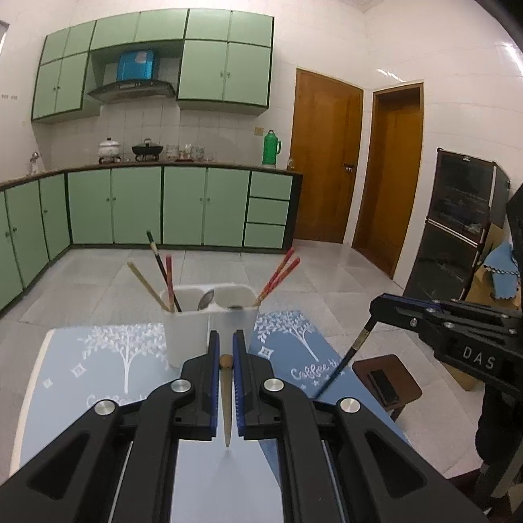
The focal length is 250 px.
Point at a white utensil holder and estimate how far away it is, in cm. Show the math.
Pixel: (188, 329)
Opposite edges: (164, 327), (254, 323)
Size in pixels = sqrt((254 - 164)**2 + (327 - 323)**2) = 90 px
Real size ~ 13.9 cm
Distance = focal length * real size / size in pixels = 250 * 13.9 / 90 = 38.6 cm
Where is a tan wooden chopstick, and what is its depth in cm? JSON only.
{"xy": [159, 300], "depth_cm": 32.8}
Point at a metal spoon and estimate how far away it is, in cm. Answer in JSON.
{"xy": [208, 297], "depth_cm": 37.3}
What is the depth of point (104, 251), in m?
2.066
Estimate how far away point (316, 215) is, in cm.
271.6
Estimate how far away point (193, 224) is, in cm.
211.6
